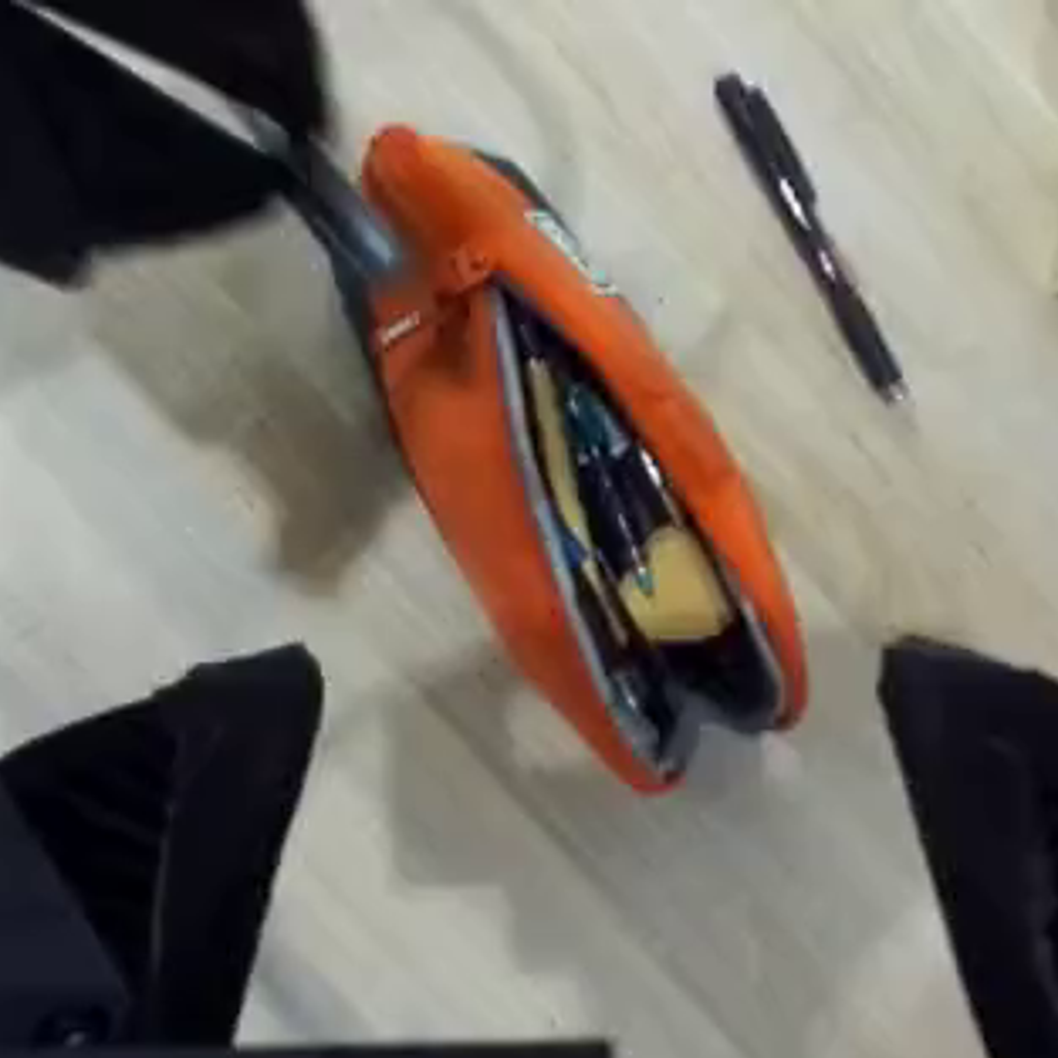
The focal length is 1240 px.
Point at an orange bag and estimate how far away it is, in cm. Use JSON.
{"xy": [498, 275], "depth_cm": 35.3}
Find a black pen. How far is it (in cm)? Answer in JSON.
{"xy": [755, 123], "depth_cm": 45.0}
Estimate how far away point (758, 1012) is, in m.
0.46
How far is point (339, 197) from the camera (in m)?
0.27
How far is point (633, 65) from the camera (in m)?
0.46
